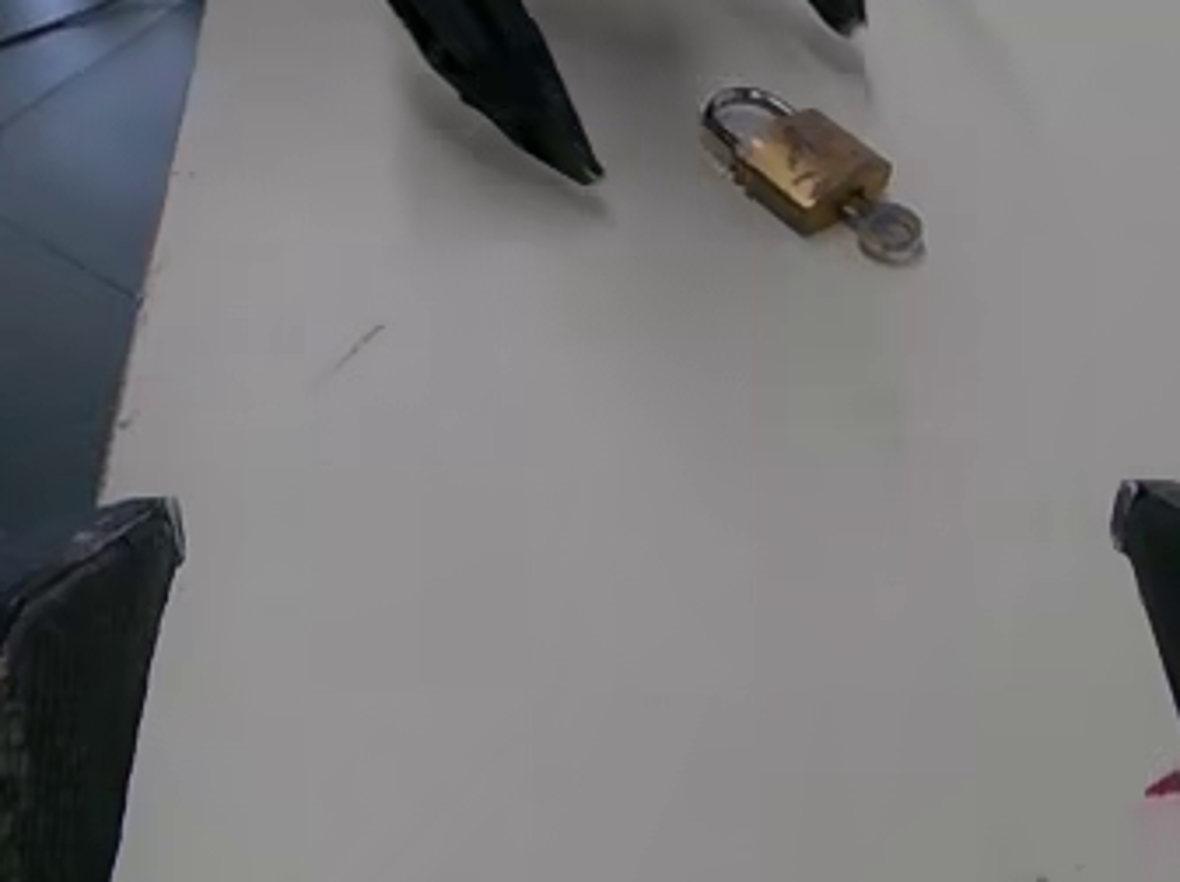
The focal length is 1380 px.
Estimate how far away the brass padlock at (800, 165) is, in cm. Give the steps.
True span: about 5.3 cm
Edges: (712, 102), (920, 251)
Apparent span = sqrt((920 - 712)^2 + (251 - 102)^2) = 256 px
Depth = focal length * true span / apparent span = 1380 * 5.3 / 256 = 28.6 cm
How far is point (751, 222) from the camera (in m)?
0.269
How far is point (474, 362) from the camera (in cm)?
24.8
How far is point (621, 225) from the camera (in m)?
0.269
